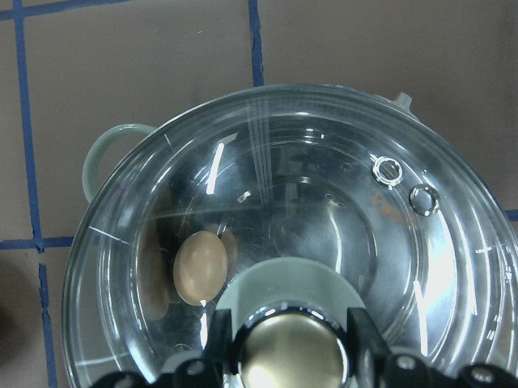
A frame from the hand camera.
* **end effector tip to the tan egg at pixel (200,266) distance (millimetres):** 134
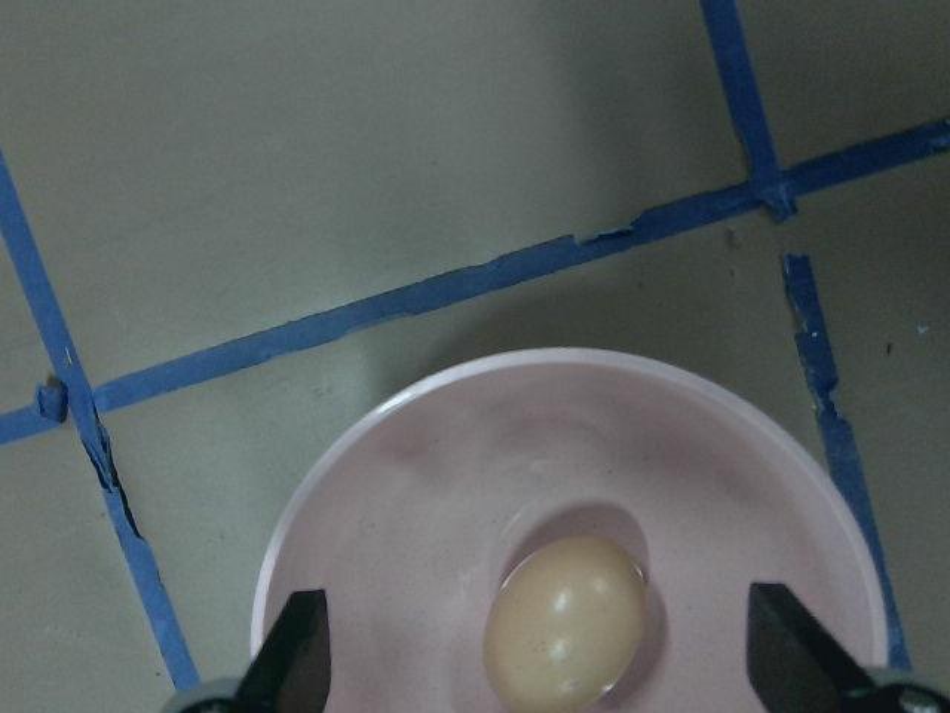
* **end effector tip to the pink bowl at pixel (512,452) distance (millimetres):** 65
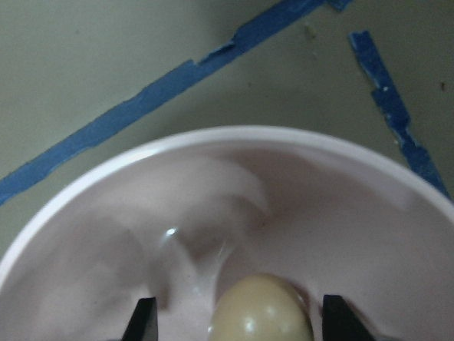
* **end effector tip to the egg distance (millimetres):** 26
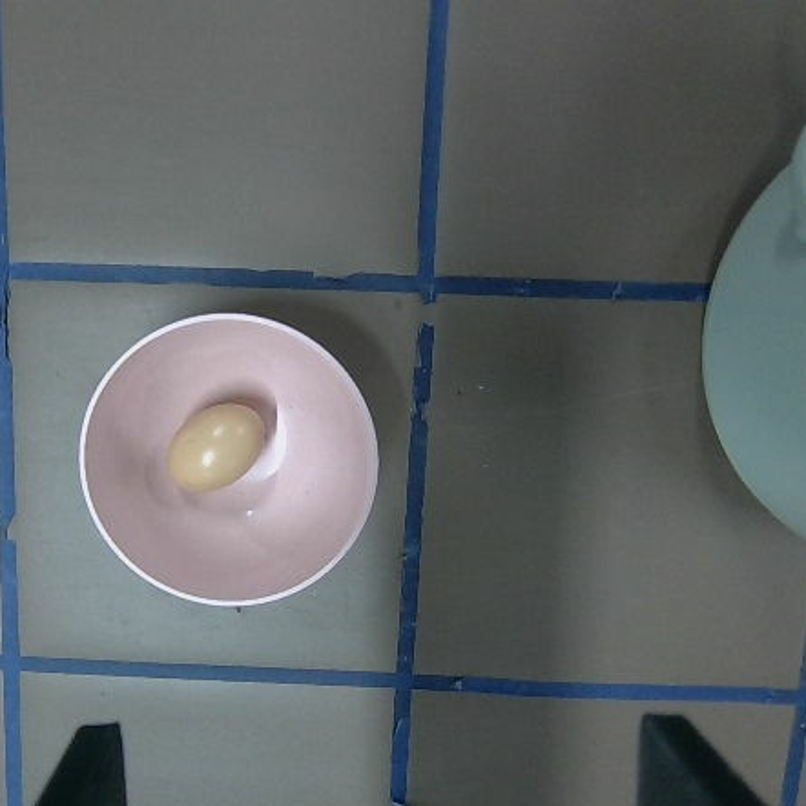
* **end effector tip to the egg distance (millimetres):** 304
